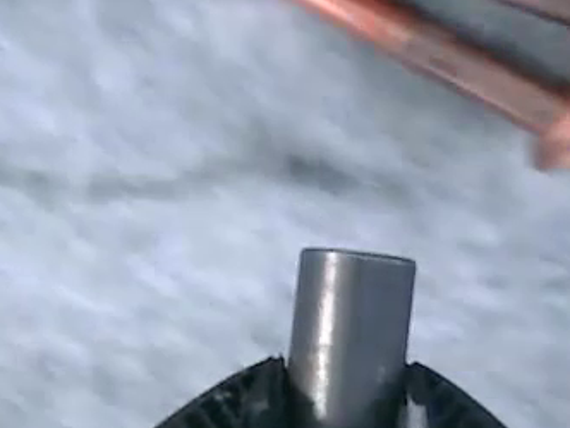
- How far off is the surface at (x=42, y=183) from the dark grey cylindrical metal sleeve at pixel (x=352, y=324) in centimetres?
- 8.1 centimeters.
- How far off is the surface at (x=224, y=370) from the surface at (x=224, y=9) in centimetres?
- 8.8 centimeters.
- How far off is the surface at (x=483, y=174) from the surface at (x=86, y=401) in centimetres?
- 11.3 centimeters.
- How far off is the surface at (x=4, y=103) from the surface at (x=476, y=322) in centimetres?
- 11.1 centimeters.
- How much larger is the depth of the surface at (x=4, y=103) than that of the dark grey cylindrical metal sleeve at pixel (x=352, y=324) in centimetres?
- 4.2 centimeters.
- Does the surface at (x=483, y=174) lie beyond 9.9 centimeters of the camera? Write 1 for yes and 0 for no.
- 1
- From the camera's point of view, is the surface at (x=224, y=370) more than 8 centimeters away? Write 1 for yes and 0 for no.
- 1
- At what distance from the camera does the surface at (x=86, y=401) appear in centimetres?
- 19.8 centimeters.
